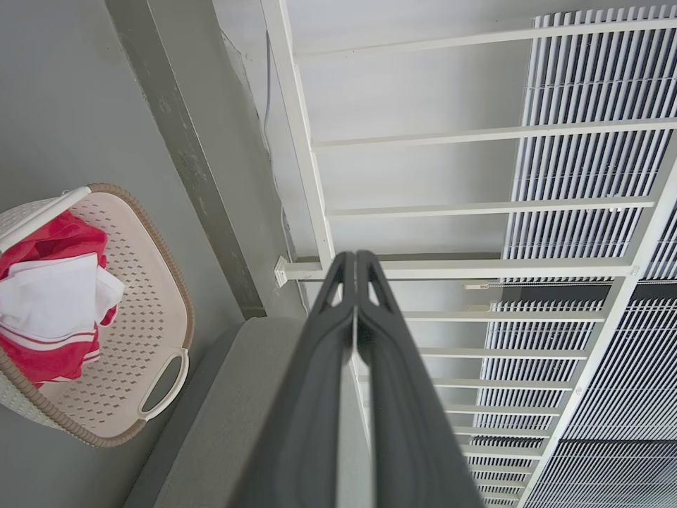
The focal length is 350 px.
Q1. Depth of the point at column 297, row 177 from the viewer (metres)? Return JSON.
A1. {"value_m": 1.093}

Q2. Checking: how far is the point at column 604, row 250 from my camera right now (metres)? Return JSON.
A2. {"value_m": 0.902}

Q3. What's the camera's distance to the point at column 145, row 462 (metres)? Return JSON.
A3. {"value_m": 0.605}

Q4. Depth of the point at column 570, row 108 from the viewer (metres)? Return JSON.
A4. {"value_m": 0.691}

Q5. how far apart the point at column 580, row 232 and the point at column 145, row 462
Report lengths in metres. Return JSON.
A5. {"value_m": 1.104}

Q6. Compute the depth of the point at column 104, row 248 in camera coordinates. Report lengths in metres. Return JSON.
A6. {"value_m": 0.482}

Q7. depth from camera for the point at column 580, row 232
Report lengths in metres. Return JSON.
A7. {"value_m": 0.879}

